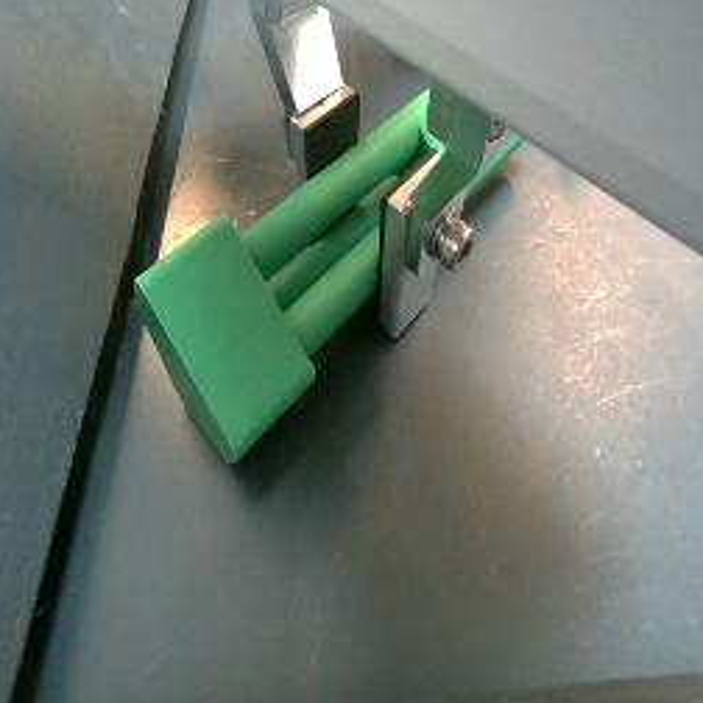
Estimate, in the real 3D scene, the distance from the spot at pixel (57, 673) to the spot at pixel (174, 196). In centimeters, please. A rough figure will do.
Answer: Approximately 13 centimeters.
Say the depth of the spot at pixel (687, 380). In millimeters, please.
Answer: Maybe 133 millimeters.
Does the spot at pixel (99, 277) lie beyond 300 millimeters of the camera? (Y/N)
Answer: N
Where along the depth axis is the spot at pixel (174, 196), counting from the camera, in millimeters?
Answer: I'd estimate 179 millimeters.
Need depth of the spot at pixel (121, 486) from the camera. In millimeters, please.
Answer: That's 120 millimeters.
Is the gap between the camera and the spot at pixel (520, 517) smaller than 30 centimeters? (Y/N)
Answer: Y
